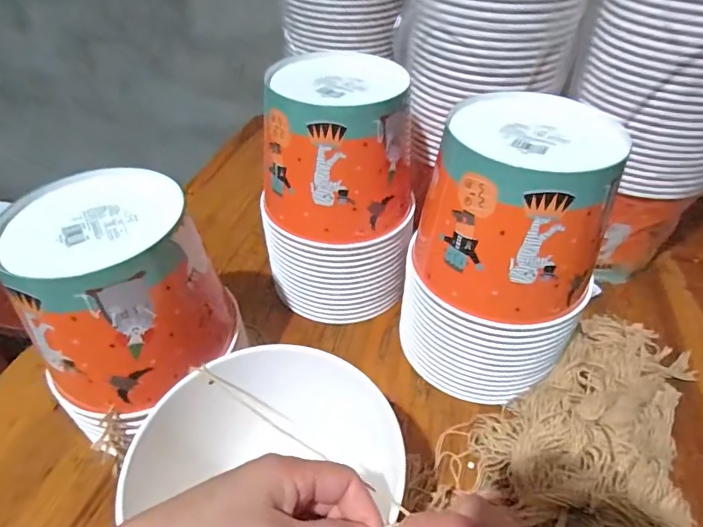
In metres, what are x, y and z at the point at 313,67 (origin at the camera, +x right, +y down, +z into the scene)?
(-0.037, -0.191, 0.454)

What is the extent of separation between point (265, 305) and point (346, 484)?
1.065 ft

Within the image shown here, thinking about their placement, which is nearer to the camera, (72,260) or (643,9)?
(72,260)

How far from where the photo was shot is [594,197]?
1.036 ft

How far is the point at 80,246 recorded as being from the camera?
32.7 centimetres

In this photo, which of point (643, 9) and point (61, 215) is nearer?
point (61, 215)

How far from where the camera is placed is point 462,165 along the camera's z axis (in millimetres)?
330

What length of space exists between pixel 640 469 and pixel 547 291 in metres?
0.15

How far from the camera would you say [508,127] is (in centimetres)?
36.3

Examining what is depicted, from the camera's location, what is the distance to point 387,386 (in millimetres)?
461

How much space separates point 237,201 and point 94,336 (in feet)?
1.40

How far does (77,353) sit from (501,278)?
0.31m

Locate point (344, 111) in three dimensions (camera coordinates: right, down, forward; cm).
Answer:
(-0.6, -12.4, 37.9)

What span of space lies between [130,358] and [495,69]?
1.323 feet

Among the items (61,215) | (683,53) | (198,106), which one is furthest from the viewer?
(198,106)

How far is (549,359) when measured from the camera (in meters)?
0.43

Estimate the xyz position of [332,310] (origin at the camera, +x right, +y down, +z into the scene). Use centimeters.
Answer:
(-2.1, 5.2, 52.1)

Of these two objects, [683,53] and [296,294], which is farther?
[296,294]

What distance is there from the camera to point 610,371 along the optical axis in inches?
16.75

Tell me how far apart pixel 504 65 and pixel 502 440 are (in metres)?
0.34

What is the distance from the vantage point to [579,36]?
0.45m

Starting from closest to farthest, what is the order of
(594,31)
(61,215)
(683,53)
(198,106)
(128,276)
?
(128,276) < (61,215) < (683,53) < (594,31) < (198,106)

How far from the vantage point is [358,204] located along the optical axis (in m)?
0.43
